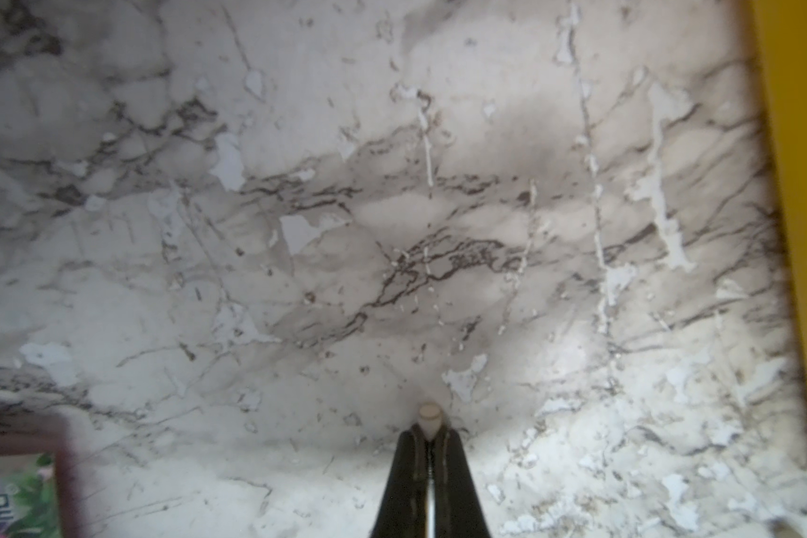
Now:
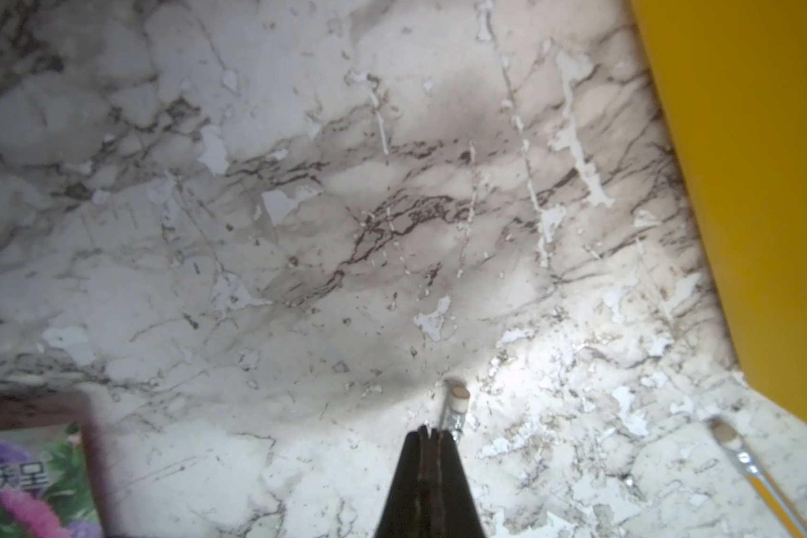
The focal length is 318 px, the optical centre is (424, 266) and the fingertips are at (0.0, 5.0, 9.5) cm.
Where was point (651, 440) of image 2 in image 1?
[700, 535]
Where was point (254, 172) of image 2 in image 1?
[273, 192]
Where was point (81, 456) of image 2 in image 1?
[52, 491]
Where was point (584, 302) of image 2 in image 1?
[643, 376]
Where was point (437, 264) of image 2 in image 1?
[476, 317]
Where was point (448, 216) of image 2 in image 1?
[495, 264]
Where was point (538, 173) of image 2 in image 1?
[609, 225]
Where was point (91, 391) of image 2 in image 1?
[71, 415]
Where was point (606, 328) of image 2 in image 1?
[665, 408]
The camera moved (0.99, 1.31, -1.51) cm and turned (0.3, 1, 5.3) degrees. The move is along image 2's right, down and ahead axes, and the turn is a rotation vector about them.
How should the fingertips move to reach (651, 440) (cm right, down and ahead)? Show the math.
Match in image 1: (700, 535)
Lens distortion: small
With the camera's turn undone = (700, 535) rotated by (-0.3, -1, -5.3) degrees = (715, 508)
Parallax in y = 508 - 440 = 68 px
Pixels from centre = 508 - 266 = 242 px
Depth = (focal length * move down - pixels from centre * move ahead) / parallax = (318 * 1.31 - 242 * (-1.51)) / 68 = (416.58 - (-365.42)) / 68 = 782 / 68 = 11.5 cm
Right of the camera: about 8.2 cm
Down from the camera: about 5.9 cm
From the fingertips = (right, down, depth) - fingertips = (8.2, 5.9, 11.5) - (0.0, 5.0, 9.5) = (8.2, 0.9, 2.0) cm
Between the fingers? no
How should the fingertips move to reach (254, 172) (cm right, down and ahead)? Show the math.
Match in image 1: (273, 192)
Lens distortion: small
With the camera's turn undone = (273, 192) rotated by (-0.3, -1, -5.3) degrees = (260, 208)
Parallax in y = 208 - 172 = 36 px
Pixels from centre = 208 - 266 = -58 px
Depth = (focal length * move down - pixels from centre * move ahead) / parallax = (318 * 1.31 - (-58) * (-1.51)) / 36 = (416.58 - 87.58) / 36 = 329 / 36 = 9.1 cm
Right of the camera = (x - centre x) * depth / focal length = (254 - 424) * 9.1 / 318 = -4.9 cm
Down from the camera = (y - centre y) * depth / focal length = (172 - 266) * 9.1 / 318 = -2.7 cm
From the fingertips = (right, down, depth) - fingertips = (-4.9, -2.7, 9.1) - (0.0, 5.0, 9.5) = (-4.9, -7.7, -0.4) cm
Between the fingers? no
